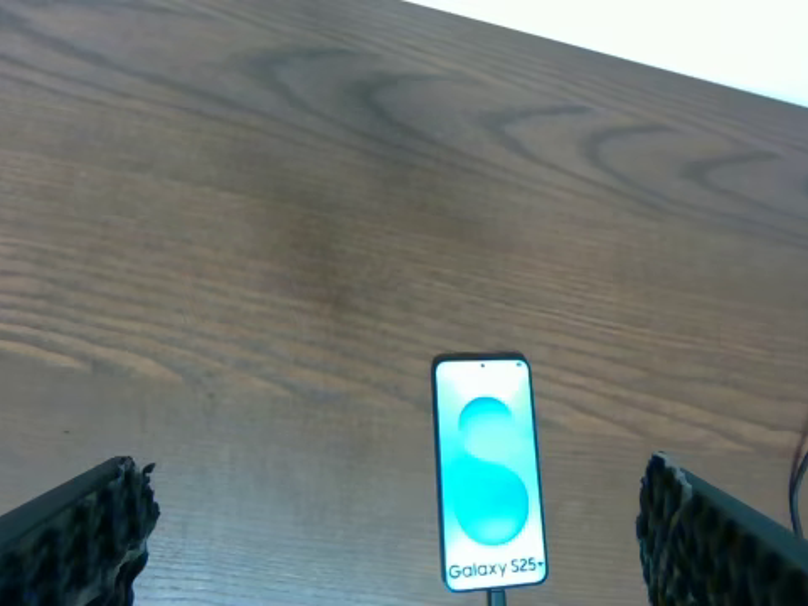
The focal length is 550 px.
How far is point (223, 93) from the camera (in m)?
0.42
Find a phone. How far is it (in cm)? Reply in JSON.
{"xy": [492, 531], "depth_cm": 37.9}
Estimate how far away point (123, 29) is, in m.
0.42
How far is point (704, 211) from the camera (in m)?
0.49
